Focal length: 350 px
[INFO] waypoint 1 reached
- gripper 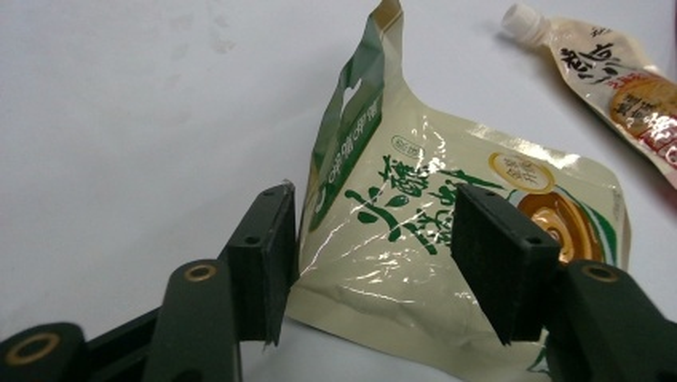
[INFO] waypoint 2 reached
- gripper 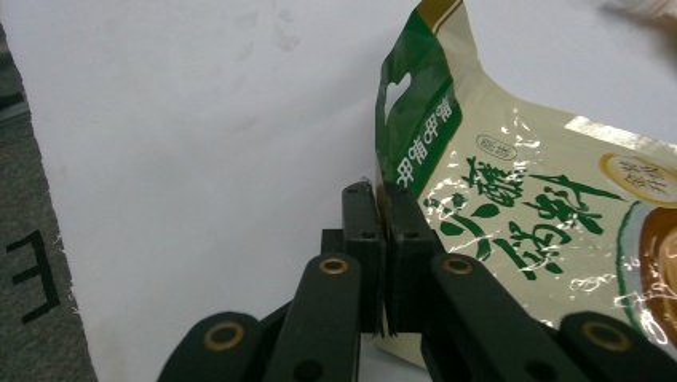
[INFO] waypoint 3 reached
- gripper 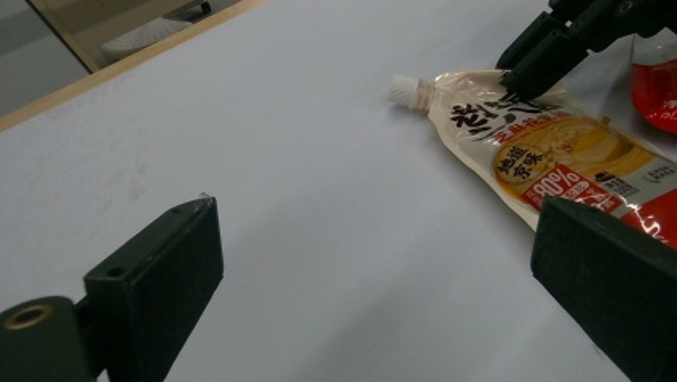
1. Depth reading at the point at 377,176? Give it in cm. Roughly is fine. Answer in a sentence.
The distance from the camera to the point at 377,176 is 20 cm.
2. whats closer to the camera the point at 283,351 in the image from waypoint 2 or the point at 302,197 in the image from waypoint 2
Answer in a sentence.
Of the point at 283,351 in the image from waypoint 2 and the point at 302,197 in the image from waypoint 2, the camera is closer to the point at 283,351 in the image from waypoint 2.
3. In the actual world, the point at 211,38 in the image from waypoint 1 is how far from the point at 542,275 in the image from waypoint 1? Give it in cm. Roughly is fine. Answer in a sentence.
The straight-line distance between the point at 211,38 in the image from waypoint 1 and the point at 542,275 in the image from waypoint 1 is 19 cm.
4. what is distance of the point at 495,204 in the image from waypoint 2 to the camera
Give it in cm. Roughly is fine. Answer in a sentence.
The z-distance from the camera to the point at 495,204 in the image from waypoint 2 is 13 cm.
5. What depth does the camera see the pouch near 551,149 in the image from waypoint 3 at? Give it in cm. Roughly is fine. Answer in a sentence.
The camera is separated from the pouch near 551,149 in the image from waypoint 3 by 17 cm.
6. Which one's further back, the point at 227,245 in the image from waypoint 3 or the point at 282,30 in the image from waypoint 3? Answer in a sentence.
Comparing the point at 282,30 in the image from waypoint 3 and the point at 227,245 in the image from waypoint 3, the more distant object is the point at 282,30 in the image from waypoint 3.
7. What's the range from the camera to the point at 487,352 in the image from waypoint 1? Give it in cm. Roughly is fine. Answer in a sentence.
Along the camera's viewing axis, the point at 487,352 in the image from waypoint 1 is 12 cm out.
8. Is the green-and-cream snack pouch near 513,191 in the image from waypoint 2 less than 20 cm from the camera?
yes
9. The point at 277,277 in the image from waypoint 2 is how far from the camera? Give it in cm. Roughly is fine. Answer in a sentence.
The distance between the camera and the point at 277,277 in the image from waypoint 2 comes out to 12 cm.
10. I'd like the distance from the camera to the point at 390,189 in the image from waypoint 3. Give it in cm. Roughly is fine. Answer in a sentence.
The distance between the camera and the point at 390,189 in the image from waypoint 3 comes out to 19 cm.
